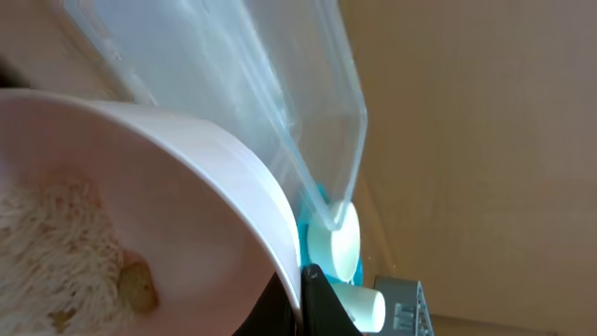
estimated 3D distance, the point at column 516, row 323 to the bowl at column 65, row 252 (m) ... 1.321
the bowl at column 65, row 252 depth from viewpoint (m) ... 0.105
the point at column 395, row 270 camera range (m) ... 0.960
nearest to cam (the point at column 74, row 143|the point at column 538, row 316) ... point at column 74, row 143
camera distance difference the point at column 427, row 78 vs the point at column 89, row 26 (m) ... 0.346
